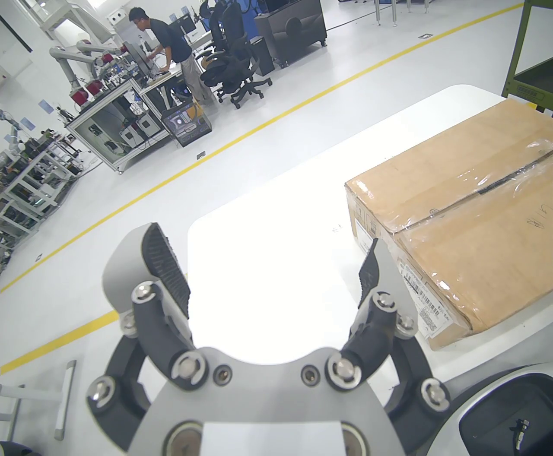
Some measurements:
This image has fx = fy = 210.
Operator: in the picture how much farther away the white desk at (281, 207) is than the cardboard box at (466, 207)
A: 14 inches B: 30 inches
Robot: A: 14 inches
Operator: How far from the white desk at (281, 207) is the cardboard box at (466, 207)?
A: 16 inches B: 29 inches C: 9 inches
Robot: A: 16 inches
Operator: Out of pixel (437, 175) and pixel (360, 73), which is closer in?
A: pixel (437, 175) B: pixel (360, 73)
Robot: A: pixel (437, 175)
